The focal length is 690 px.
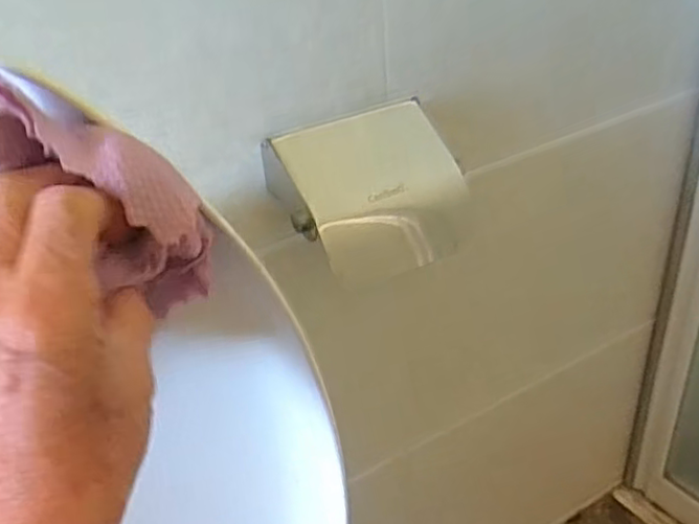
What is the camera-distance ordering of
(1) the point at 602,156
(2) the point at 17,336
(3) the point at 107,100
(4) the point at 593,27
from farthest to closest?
(1) the point at 602,156 > (4) the point at 593,27 > (3) the point at 107,100 > (2) the point at 17,336

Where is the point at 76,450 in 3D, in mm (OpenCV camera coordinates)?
(-85, 59, 208)

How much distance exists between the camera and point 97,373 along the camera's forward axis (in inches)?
8.56

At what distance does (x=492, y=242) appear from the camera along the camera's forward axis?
2.266ft

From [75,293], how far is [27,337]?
0.066 ft

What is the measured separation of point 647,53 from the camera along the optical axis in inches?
27.58

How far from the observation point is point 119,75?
1.428ft

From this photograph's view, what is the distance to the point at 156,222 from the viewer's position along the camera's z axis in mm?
255

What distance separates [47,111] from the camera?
0.251 metres

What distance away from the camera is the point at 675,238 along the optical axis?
82.7 centimetres

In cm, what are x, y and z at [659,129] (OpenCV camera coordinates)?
(32.1, -13.6, 74.7)

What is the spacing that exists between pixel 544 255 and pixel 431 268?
6.74 inches

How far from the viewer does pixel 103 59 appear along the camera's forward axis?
0.427m

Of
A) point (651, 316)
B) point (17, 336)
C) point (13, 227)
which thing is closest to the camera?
point (17, 336)

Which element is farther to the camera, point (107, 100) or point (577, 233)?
point (577, 233)

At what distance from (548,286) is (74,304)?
64.5 centimetres

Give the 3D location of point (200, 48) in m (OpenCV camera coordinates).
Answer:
(-0.098, -0.138, 0.459)

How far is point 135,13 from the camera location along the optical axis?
43.1 cm

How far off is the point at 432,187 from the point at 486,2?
16.8cm

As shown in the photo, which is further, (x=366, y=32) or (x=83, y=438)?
(x=366, y=32)

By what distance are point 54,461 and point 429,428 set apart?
1.911ft

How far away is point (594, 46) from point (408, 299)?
28.5cm

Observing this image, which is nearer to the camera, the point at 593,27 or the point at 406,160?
the point at 406,160
